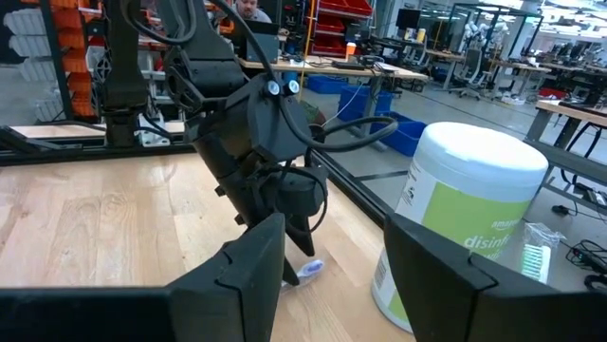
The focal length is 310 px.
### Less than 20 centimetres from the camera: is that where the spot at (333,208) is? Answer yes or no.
No.

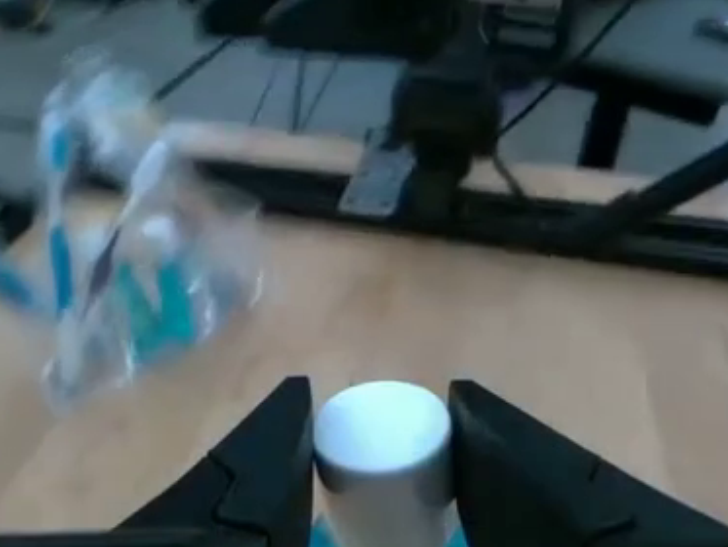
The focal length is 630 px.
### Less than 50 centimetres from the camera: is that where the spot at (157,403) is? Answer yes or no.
Yes.

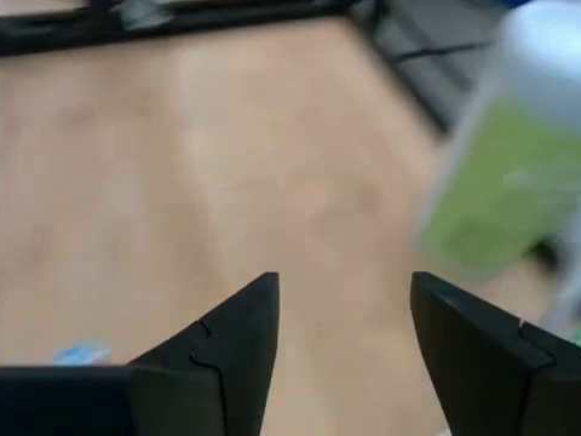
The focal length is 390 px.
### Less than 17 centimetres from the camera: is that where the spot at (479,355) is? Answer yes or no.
Yes.

